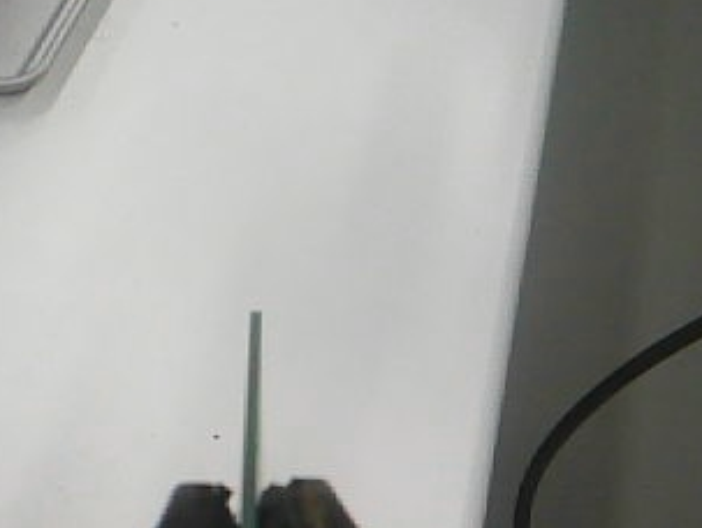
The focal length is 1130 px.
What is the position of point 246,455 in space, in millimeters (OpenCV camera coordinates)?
(-26, 48, 284)

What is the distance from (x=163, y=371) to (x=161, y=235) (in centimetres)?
5.4

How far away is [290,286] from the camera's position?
37.7 centimetres

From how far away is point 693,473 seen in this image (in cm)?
106.6

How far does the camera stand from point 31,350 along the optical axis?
33.7cm

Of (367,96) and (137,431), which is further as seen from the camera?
(367,96)

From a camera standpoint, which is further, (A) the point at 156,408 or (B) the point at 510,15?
(B) the point at 510,15

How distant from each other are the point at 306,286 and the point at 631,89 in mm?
1190

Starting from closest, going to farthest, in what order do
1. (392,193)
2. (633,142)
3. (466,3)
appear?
1. (392,193)
2. (466,3)
3. (633,142)

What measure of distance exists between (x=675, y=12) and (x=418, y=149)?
4.186ft

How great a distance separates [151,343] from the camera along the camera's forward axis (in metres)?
0.350

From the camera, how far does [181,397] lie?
1.120 ft

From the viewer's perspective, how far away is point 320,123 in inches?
16.77

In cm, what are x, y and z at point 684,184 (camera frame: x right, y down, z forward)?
(39.3, -9.4, 140.3)

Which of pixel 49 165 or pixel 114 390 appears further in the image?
pixel 49 165

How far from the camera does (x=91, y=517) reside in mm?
311

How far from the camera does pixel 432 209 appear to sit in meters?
0.414

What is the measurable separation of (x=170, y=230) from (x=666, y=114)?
1.195 metres

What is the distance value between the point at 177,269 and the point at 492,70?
17.0 cm

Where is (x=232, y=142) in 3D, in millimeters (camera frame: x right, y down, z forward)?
(-43, -44, 409)

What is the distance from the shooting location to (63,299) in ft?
1.152

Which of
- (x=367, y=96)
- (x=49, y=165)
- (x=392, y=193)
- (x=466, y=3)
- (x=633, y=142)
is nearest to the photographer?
(x=49, y=165)

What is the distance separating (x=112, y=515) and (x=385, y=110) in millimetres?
198
